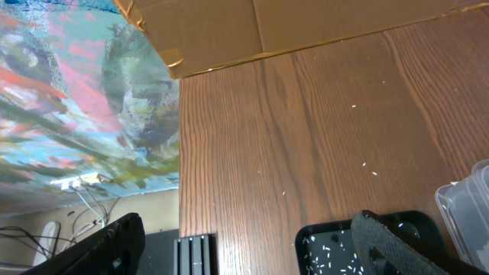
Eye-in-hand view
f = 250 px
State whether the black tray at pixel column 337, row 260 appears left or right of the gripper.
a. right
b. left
a
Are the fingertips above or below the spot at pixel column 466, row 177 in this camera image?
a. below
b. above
a
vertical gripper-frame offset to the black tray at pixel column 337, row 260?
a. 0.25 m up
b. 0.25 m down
b
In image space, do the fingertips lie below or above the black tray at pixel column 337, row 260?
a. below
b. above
b
